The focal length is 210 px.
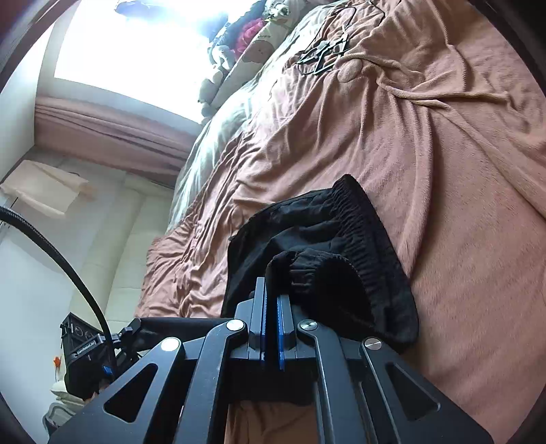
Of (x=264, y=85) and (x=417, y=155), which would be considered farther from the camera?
(x=264, y=85)

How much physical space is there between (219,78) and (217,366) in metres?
1.534

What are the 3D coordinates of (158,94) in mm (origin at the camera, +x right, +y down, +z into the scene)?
(-892, -1098, 1248)

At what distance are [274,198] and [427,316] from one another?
282 mm

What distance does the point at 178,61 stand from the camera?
4.224 feet

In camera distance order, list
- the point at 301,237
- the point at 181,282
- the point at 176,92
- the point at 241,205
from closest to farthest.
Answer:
the point at 301,237, the point at 241,205, the point at 181,282, the point at 176,92

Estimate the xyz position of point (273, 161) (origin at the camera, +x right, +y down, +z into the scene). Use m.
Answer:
(0.005, -0.127, 0.361)

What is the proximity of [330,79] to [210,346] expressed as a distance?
380mm

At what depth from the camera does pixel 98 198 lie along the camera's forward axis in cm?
130.0

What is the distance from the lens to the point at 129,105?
109.9 cm

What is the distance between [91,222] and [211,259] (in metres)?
1.361

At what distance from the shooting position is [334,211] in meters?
0.199

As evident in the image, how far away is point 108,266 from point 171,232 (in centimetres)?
59.2

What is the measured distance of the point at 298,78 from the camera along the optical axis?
403 mm

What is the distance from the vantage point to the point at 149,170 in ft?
4.904

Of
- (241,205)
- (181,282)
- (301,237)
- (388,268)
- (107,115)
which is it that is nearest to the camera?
(388,268)

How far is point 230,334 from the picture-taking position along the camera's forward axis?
0.072 metres

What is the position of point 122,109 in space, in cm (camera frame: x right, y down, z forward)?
(-111.0, -92.3, 109.3)

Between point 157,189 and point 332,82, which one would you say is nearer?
point 332,82

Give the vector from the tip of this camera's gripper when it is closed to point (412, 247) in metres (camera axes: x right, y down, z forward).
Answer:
(0.106, -0.025, 0.006)

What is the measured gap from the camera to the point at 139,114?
1.175m

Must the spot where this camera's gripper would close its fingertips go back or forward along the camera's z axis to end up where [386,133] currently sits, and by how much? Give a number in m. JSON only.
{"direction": "forward", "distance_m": 0.059}

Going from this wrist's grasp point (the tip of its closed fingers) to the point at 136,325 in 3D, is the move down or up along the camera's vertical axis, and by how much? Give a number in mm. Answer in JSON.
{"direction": "down", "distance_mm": 85}

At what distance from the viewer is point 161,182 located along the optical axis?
160.5 centimetres

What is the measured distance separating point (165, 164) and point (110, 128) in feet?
1.862

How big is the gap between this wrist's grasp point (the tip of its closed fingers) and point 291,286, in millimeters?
22

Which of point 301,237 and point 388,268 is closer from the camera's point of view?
point 388,268
